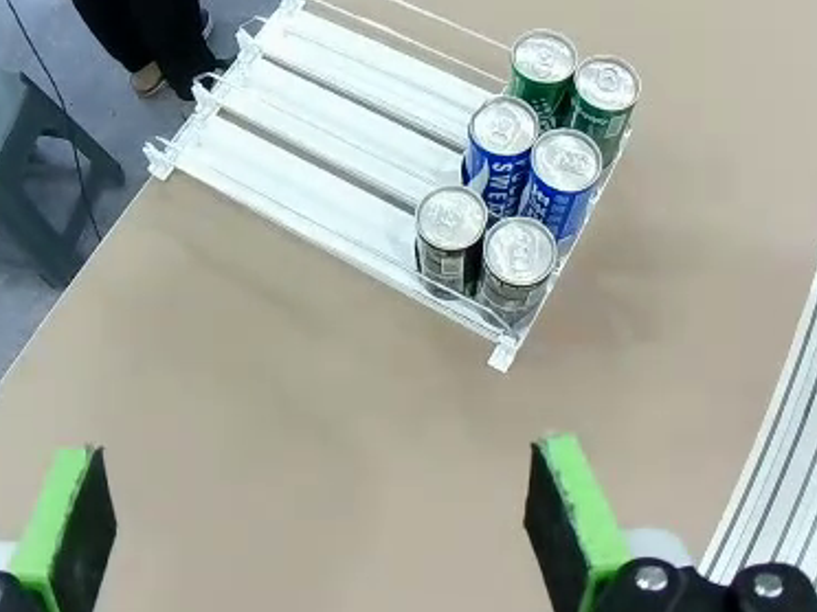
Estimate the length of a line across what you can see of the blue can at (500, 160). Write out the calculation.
Real span ≈ 4.8 cm
Edge pixels: (465, 154), (530, 165)
Span in the image = √((530 − 465)² + (165 − 154)²) = 66 px
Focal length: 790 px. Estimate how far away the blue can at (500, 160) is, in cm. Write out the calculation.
Distance from the camera = focal length × real span / span in the image = 790 × 4.8 / 66 = 57.5 cm
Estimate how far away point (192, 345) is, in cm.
67.3
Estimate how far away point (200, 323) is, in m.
0.681
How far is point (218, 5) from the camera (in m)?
1.957
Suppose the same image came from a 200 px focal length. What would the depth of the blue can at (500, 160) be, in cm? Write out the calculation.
Distance from the camera = focal length × real span / span in the image = 200 × 4.8 / 66 = 14.5 cm
